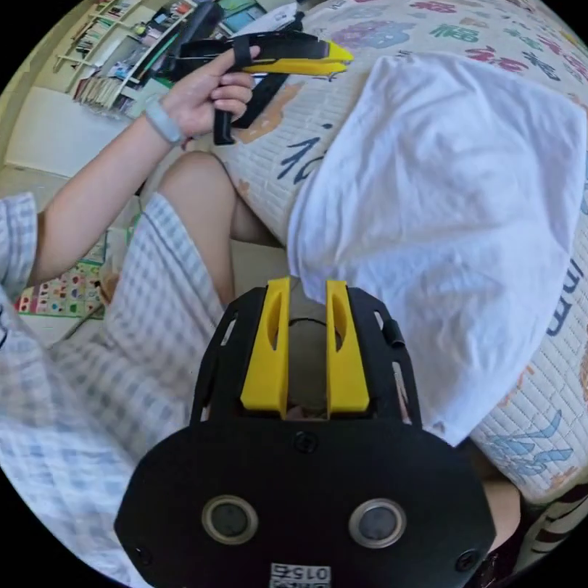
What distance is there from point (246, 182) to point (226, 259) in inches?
5.86

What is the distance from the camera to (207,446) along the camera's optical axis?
0.04 meters

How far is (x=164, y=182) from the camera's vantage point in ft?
0.99

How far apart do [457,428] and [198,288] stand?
15.69 inches

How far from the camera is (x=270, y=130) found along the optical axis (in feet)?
0.98

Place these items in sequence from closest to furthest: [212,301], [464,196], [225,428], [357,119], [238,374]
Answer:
[225,428] < [238,374] < [464,196] < [357,119] < [212,301]

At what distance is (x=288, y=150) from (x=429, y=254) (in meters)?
0.26

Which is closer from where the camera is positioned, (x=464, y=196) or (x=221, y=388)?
(x=221, y=388)

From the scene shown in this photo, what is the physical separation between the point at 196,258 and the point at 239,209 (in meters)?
0.19

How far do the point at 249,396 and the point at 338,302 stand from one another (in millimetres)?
61

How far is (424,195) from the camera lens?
0.557 ft

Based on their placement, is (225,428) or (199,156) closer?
(225,428)

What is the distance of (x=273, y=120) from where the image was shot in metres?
0.30

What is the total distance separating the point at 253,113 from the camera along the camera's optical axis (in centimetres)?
32.5

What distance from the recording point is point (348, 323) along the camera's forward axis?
8.7cm

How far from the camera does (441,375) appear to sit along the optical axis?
17.5 cm

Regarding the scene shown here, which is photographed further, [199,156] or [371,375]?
[199,156]

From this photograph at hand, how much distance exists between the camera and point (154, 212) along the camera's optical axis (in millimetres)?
277

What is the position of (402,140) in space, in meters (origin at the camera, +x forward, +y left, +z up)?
(0.174, -0.124, 0.179)

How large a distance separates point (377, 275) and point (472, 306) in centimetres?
10.5

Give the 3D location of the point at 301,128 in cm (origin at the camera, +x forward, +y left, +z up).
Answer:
(25.8, -0.9, 26.0)

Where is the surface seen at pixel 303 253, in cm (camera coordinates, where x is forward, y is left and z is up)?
(26.9, -1.2, 5.4)

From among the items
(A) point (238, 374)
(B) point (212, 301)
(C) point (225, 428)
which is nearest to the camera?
(C) point (225, 428)
